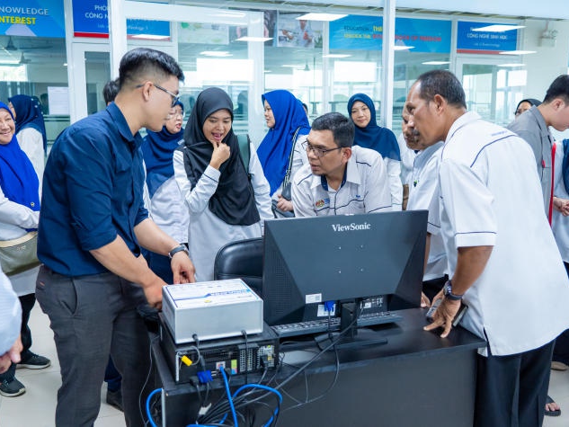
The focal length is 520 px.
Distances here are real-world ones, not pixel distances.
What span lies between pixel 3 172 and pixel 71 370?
1556 millimetres

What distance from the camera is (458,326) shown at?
168 cm

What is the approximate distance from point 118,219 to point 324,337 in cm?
74

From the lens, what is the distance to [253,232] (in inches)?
102

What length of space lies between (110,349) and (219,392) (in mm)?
551

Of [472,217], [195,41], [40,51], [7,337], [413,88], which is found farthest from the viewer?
[40,51]

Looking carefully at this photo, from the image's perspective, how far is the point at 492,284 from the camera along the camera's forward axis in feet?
5.11

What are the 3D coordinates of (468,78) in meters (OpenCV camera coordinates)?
(1.98, -1.45, 5.54)

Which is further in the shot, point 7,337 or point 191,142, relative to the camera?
point 191,142

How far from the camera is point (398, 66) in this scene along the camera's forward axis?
5.09 metres

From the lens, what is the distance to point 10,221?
2636 mm

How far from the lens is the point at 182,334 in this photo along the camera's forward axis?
1.27 meters

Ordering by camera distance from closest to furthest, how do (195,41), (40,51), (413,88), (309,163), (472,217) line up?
(472,217) → (413,88) → (309,163) → (195,41) → (40,51)

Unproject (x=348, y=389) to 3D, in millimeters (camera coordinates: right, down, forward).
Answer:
(188, 518, 1516)

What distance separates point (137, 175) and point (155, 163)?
1227 mm

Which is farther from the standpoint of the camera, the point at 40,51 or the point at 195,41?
the point at 40,51

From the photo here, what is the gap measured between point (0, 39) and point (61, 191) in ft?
12.6

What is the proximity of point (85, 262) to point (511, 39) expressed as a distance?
5.20 meters

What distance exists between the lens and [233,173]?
259cm

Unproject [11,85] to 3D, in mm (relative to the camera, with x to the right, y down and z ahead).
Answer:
(-2505, -1170, 4740)

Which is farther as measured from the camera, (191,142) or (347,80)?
(347,80)

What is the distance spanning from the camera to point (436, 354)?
1.53m

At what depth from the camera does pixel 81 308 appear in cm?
158
